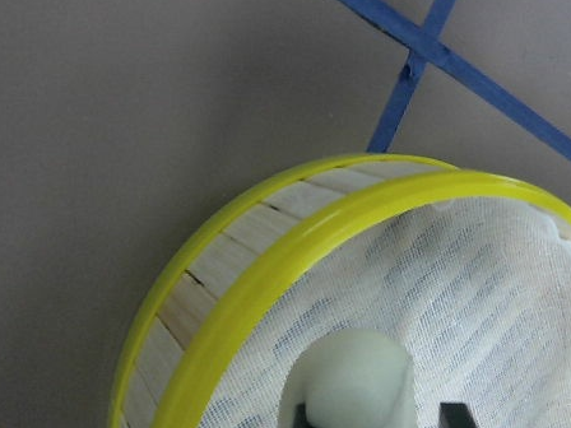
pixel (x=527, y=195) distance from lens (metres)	0.205
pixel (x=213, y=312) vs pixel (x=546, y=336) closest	pixel (x=213, y=312)
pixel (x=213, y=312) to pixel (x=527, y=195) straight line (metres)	0.118
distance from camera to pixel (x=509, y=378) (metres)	0.263
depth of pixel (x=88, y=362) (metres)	0.214
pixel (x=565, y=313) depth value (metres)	0.257
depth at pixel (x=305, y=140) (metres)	0.232
